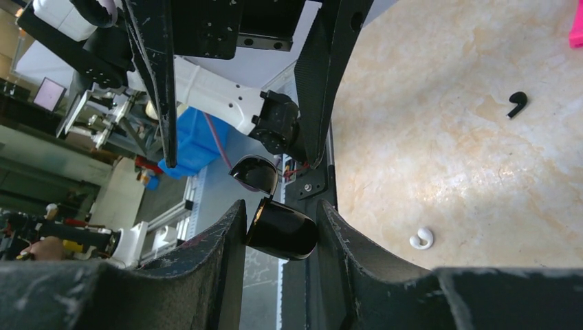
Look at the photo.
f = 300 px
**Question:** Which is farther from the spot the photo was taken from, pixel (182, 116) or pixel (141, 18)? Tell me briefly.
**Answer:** It's pixel (182, 116).

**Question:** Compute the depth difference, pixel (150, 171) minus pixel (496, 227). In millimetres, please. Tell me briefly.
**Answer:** by 3852 mm

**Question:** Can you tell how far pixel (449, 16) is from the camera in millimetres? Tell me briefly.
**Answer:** I'd estimate 471 mm.

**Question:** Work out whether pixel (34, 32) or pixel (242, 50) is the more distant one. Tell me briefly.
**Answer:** I think pixel (242, 50).

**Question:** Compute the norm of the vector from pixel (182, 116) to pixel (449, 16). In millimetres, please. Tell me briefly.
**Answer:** approx 750 mm

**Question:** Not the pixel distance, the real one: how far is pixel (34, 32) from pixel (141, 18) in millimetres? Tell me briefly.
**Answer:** I get 328 mm.

